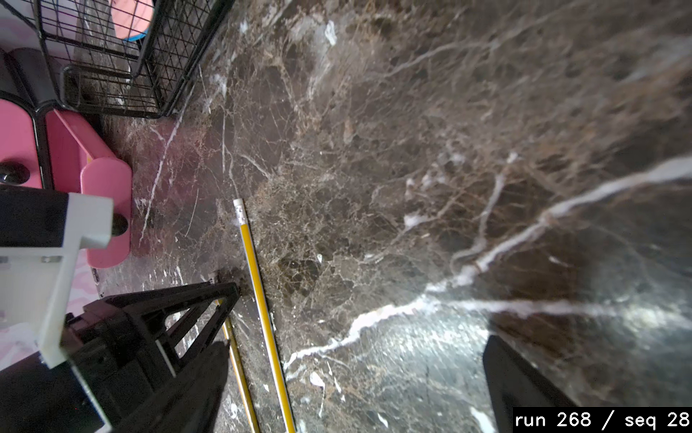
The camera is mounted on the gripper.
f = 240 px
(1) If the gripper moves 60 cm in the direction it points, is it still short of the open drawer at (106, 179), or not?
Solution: no
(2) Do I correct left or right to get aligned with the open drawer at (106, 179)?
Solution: left
